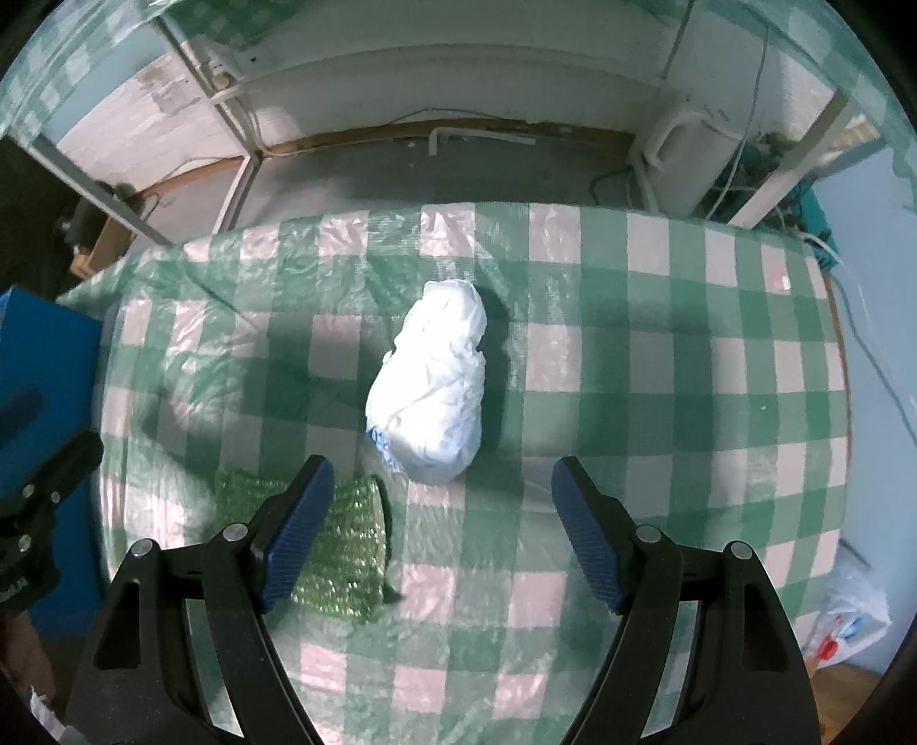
Could you tell me whether the plastic bag near (428, 386) would fit into a gap 2 cm wide? Yes or no?
=> No.
I need the length of the plastic bag near (428, 386). (Unit: centimeters)
=> Physically, the plastic bag near (428, 386) is about 8.6 cm in length.
What's the distance to the plastic bag near (428, 386) from the camera position? (Unit: centimeters)
=> The photo places the plastic bag near (428, 386) at a depth of 14.1 cm.
